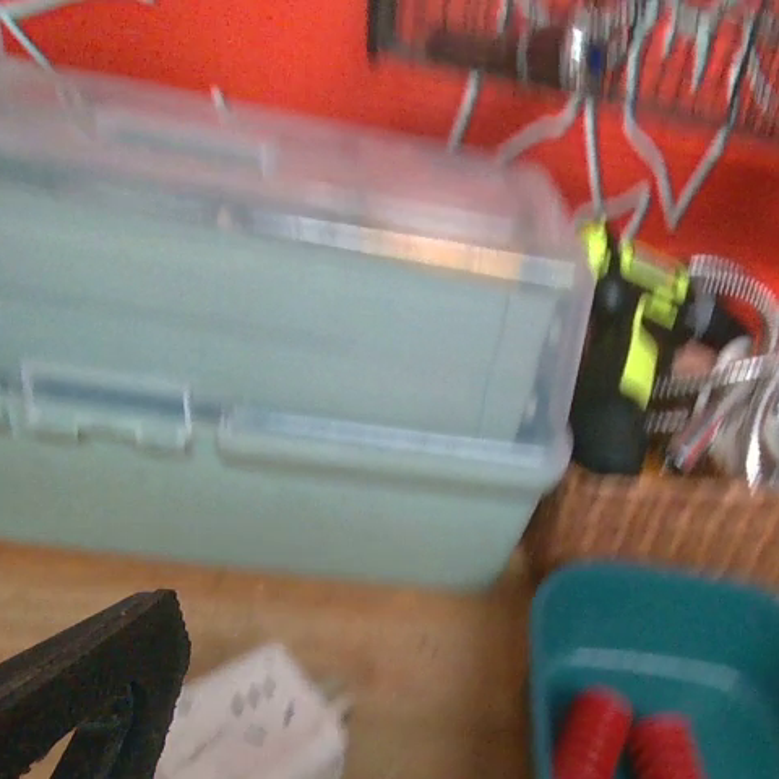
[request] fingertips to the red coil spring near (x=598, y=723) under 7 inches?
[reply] No
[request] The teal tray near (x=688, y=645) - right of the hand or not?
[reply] Yes
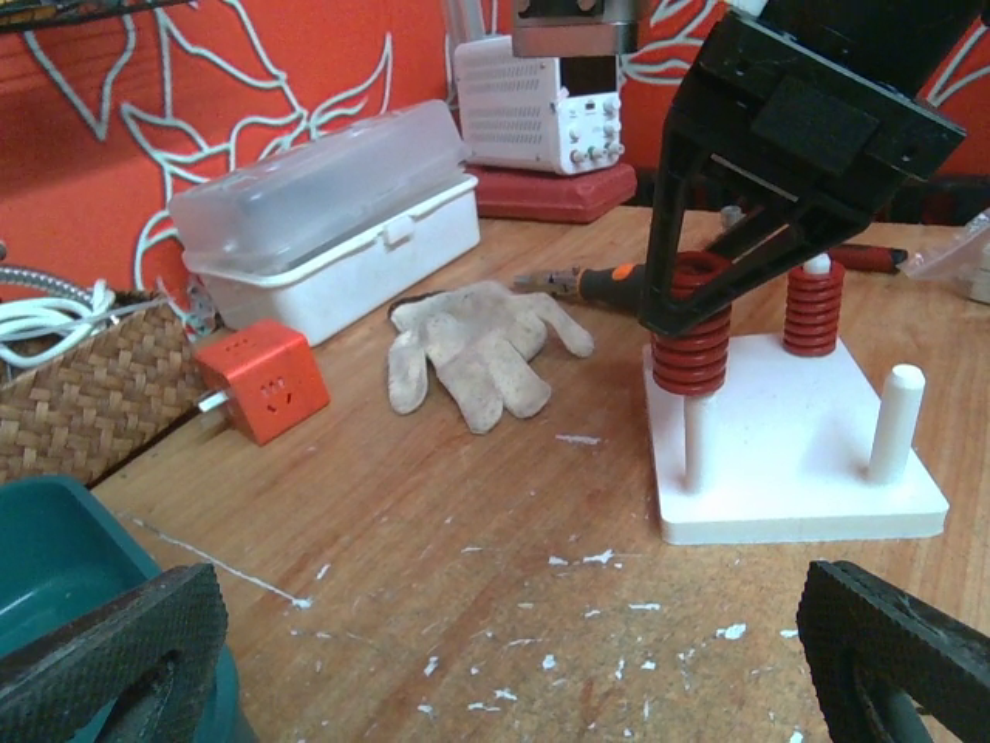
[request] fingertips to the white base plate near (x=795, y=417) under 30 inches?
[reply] Yes
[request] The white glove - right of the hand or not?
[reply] No
